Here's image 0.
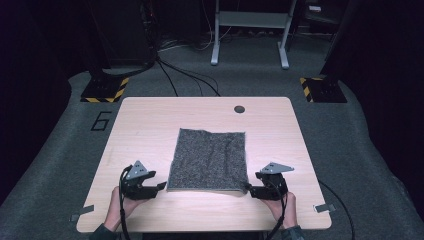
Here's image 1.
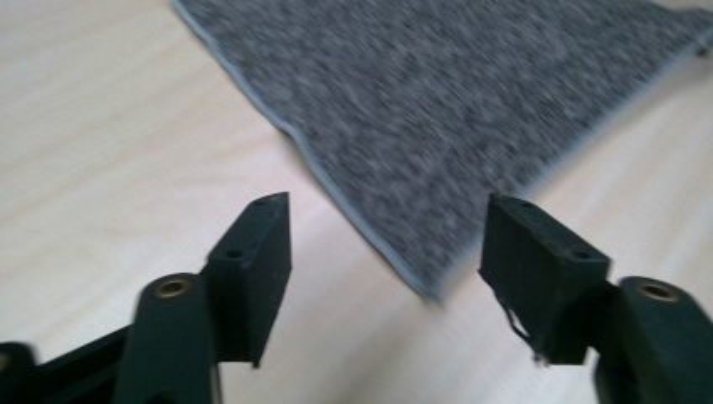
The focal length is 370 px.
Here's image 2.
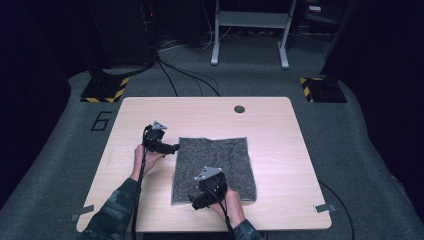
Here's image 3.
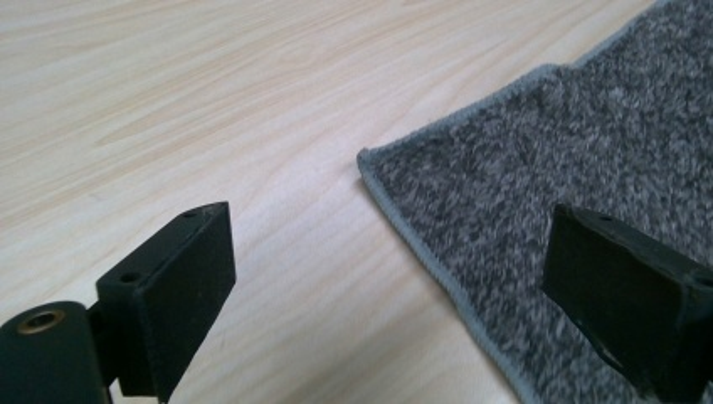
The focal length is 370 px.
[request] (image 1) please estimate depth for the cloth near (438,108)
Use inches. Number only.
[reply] 8.3
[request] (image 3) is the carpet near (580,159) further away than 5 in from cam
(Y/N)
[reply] Y
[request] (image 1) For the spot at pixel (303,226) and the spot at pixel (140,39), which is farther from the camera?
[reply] spot at pixel (140,39)
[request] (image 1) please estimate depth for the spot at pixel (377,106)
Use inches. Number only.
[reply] 8.3
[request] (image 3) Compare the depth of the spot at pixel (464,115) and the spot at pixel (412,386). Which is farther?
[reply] spot at pixel (464,115)
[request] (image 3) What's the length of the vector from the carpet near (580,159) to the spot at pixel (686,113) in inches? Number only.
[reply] 2.7
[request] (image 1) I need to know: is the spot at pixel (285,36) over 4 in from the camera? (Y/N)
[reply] Y
